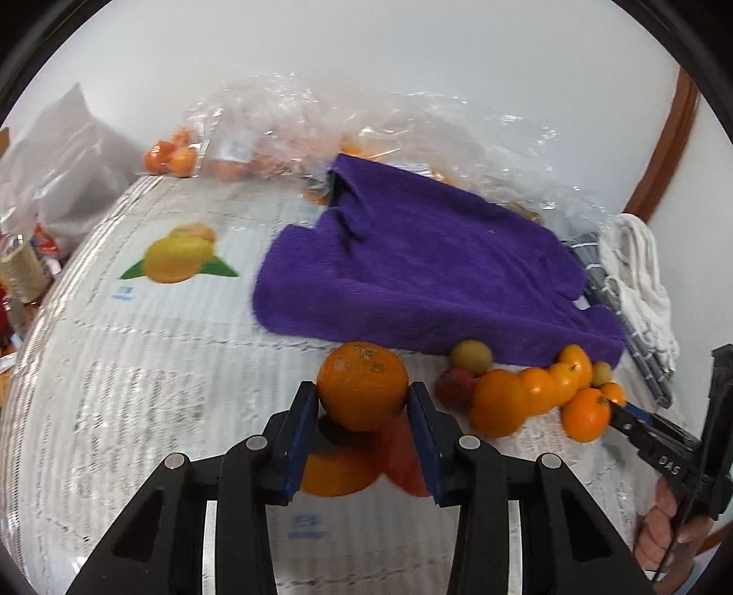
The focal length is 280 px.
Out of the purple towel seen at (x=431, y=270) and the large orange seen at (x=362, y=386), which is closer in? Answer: large orange
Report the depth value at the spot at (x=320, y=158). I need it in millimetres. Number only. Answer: 244
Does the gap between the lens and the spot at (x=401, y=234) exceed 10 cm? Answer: yes
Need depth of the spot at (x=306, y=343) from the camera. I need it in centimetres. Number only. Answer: 15.2
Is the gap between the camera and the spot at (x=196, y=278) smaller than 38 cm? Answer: yes
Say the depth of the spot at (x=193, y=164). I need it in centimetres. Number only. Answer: 21.9
